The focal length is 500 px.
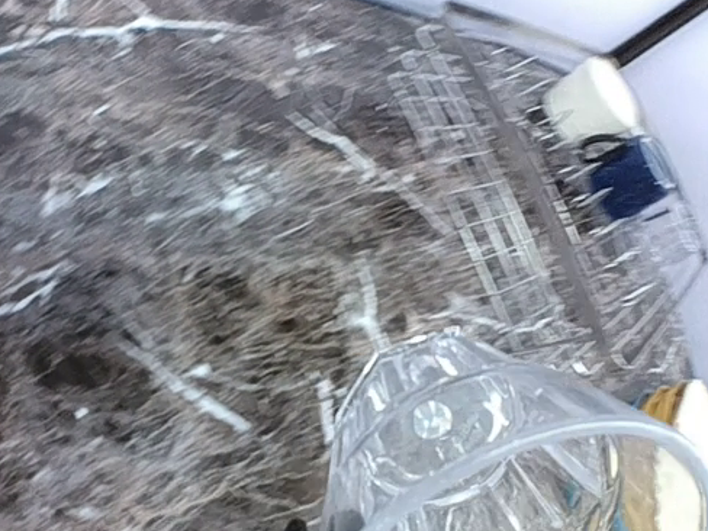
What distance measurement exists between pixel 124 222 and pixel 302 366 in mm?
136

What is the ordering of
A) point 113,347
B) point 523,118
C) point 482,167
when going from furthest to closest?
point 523,118, point 482,167, point 113,347

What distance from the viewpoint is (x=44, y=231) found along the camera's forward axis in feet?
0.768

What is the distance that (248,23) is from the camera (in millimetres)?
379

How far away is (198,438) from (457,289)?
0.781 feet

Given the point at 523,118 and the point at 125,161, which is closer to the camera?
the point at 125,161

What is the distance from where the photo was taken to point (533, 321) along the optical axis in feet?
1.453

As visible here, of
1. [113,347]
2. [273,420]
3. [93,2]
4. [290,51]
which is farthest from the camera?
[290,51]

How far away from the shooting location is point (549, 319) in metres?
0.460

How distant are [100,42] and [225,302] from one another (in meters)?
0.205

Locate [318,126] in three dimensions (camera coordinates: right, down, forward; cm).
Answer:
(-2.7, -10.8, 37.7)

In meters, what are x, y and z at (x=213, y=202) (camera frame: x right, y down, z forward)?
(-0.087, -0.040, 0.302)

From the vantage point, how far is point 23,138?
242 mm

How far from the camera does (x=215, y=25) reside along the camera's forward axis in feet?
1.173

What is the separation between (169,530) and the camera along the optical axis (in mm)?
217

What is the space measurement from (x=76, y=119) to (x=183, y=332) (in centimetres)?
15.0

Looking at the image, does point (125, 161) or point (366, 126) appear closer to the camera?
point (125, 161)

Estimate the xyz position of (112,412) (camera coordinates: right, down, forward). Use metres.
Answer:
(-0.121, 0.075, 0.224)

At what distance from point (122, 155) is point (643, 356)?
0.620 metres

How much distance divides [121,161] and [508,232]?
1.156ft

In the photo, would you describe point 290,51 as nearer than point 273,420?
No

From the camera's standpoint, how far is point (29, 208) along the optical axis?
233mm

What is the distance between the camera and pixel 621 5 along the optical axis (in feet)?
2.125
